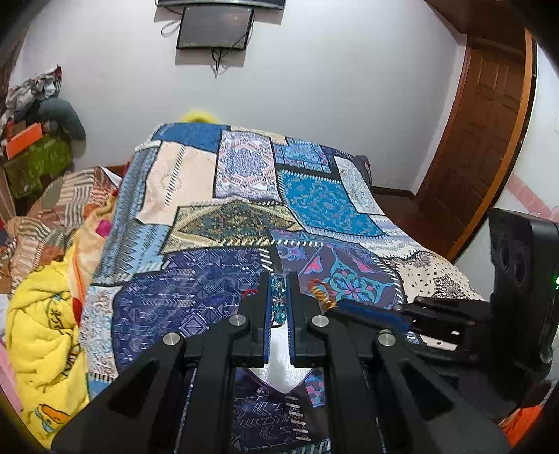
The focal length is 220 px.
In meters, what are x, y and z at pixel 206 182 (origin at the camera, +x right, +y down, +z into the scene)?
(-0.183, -0.106, 0.501)

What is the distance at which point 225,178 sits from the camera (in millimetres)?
535

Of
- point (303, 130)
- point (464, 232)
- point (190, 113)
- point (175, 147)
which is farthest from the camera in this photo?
point (303, 130)

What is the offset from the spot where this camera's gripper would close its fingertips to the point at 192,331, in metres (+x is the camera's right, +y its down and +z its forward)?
(-0.090, 0.075, 0.058)

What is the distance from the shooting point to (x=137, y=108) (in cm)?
97.0

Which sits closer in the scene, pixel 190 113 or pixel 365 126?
pixel 190 113

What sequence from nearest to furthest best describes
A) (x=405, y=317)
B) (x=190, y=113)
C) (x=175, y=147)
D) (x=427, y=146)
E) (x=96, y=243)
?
(x=405, y=317) < (x=96, y=243) < (x=175, y=147) < (x=190, y=113) < (x=427, y=146)

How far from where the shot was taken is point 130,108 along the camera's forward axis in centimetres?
95.1

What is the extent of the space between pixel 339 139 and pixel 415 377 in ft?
5.38

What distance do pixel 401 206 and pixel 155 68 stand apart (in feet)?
7.56

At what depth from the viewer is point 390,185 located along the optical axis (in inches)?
75.45

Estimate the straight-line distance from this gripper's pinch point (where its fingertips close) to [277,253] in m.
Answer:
0.16

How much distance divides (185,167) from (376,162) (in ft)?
5.47

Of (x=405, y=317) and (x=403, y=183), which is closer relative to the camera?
(x=405, y=317)

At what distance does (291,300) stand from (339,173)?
26.41 inches

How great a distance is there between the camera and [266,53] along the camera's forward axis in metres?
0.97

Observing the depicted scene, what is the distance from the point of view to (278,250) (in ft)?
0.96

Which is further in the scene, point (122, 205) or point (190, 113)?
point (190, 113)

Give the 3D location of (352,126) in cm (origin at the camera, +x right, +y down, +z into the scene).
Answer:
(53.8, -73.9, 142.4)

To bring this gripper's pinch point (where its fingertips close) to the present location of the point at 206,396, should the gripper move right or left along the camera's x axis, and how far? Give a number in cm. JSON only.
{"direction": "left", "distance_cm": 2.0}

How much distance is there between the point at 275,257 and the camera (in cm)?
28.1

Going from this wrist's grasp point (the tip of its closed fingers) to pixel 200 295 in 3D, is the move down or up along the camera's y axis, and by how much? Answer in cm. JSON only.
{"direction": "down", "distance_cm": 4.6}

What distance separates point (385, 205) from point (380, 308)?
191.7 cm

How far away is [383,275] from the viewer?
0.30 m

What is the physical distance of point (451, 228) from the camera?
1.47 m

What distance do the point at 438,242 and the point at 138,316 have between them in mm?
2046

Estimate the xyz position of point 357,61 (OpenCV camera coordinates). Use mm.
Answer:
(527, -1117, 1082)
